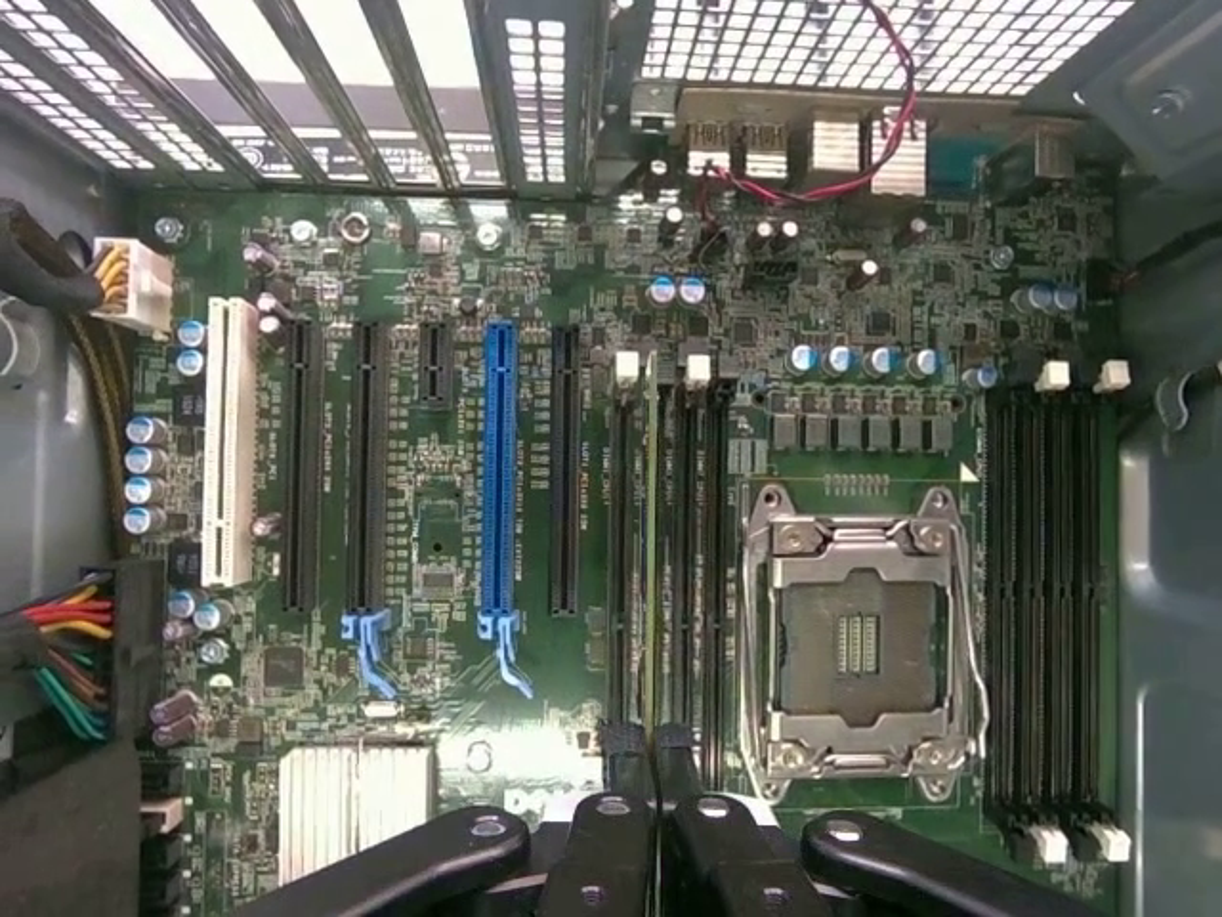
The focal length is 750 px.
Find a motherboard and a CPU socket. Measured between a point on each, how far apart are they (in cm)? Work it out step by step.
Motherboard: pixel (506, 482), depth ~ 23.2 cm
CPU socket: pixel (863, 686), depth ~ 24.3 cm
Offset across the image ~ 13.2 cm
Depth offset = 24.3 - 23.2 = 1.1 cm
Straight-line distance = sqrt(offset across the image**2 + depth offset**2) = sqrt(13.2**2 + 1.1**2) = 13.2 cm
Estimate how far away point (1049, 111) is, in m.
0.221
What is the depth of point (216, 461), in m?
0.222
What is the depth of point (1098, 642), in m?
0.246
